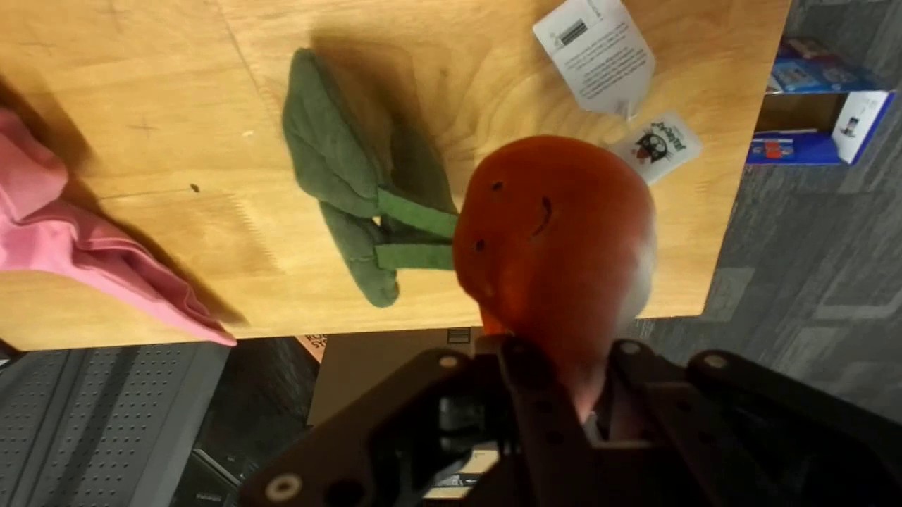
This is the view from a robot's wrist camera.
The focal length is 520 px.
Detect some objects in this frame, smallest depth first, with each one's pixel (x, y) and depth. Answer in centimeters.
- pink cloth: [39, 230], 29.5 cm
- gray perforated metal panel: [117, 427], 107.6 cm
- gray perforated metal panel: [27, 386], 108.9 cm

